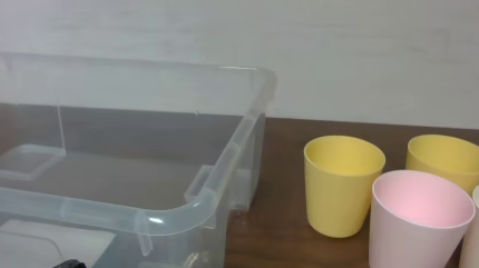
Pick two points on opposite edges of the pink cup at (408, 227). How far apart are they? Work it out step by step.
Actual size ≈ 7.0 cm
Edges: (370, 227), (467, 227)
Size in pixels = 467 - 370 = 97 px
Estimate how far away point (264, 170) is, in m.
0.473
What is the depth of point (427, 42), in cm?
51.3
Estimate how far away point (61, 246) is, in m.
0.212
